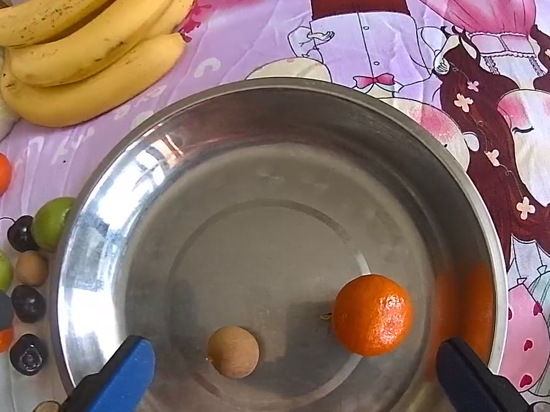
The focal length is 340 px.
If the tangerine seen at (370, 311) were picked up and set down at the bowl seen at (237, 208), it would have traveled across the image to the left.
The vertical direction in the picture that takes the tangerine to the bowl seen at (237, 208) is up.
